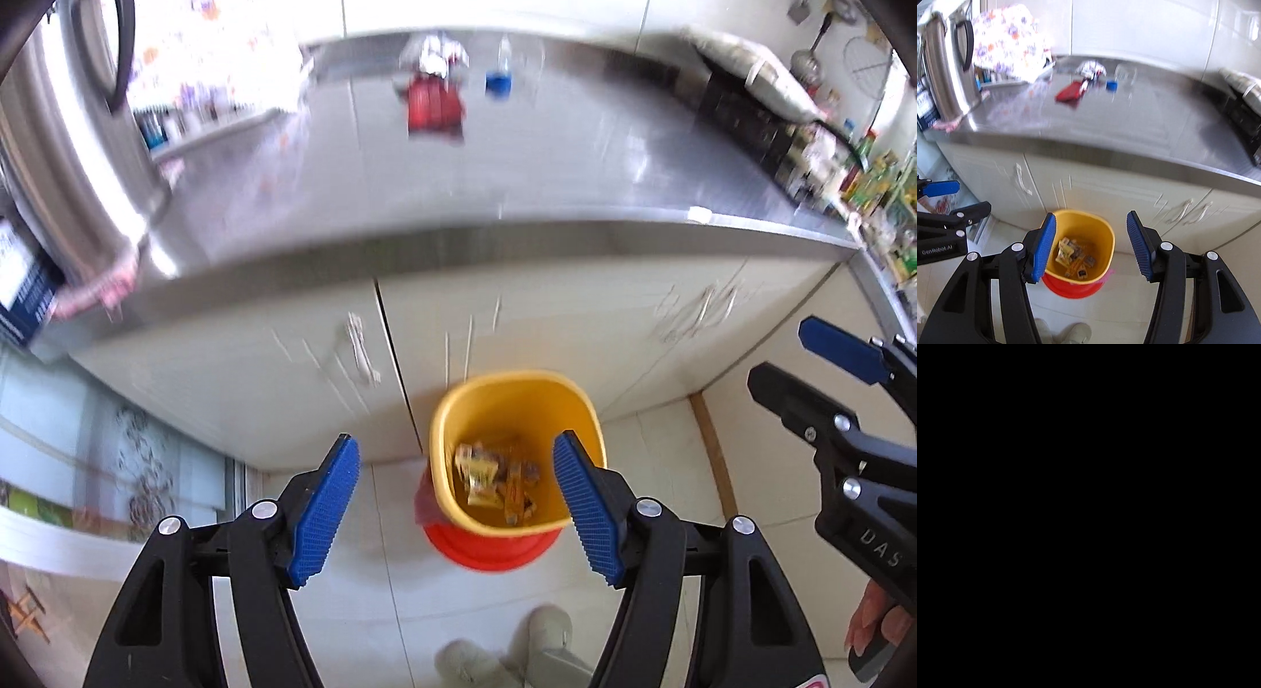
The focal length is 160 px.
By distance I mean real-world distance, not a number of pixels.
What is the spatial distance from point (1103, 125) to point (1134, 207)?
232 mm

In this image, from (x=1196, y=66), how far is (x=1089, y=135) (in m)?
0.637

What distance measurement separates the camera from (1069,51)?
1.875 feet

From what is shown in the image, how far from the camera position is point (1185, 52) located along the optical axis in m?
0.449

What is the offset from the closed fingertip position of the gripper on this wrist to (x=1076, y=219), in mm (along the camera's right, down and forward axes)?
(-47, 122, 401)

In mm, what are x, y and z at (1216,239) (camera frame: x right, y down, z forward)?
(556, 292, 498)

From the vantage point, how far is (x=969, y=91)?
33.4 centimetres

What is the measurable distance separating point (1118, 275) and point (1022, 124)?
86.8 cm

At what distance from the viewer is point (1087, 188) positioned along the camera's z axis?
0.386 m

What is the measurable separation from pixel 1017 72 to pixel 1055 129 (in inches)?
13.17

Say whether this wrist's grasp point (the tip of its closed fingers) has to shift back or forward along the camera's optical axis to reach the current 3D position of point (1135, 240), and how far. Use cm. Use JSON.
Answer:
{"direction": "back", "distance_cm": 3.2}

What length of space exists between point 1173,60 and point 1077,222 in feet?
2.474

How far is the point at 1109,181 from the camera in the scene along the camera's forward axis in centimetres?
34.4

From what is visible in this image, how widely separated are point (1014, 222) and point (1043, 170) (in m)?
0.659

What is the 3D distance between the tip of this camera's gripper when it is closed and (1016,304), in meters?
0.094

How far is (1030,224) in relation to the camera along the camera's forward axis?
30.46 inches

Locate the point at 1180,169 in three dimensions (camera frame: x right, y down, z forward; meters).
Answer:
(0.158, -0.006, 0.250)

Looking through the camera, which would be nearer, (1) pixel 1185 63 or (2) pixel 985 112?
(2) pixel 985 112

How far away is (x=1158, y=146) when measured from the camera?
10.32 inches

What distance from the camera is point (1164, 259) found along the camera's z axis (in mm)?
68

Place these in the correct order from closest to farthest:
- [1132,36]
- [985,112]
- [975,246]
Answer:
1. [985,112]
2. [1132,36]
3. [975,246]

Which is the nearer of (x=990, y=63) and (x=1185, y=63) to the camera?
(x=990, y=63)

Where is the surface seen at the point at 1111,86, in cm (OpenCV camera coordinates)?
(6.4, -24.2, 41.6)

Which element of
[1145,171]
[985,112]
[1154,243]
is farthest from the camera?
[985,112]

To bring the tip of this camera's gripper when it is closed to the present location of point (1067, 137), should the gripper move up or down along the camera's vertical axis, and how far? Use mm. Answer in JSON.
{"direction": "up", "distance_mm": 95}

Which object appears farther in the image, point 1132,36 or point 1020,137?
point 1132,36

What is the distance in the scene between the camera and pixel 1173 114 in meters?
0.345
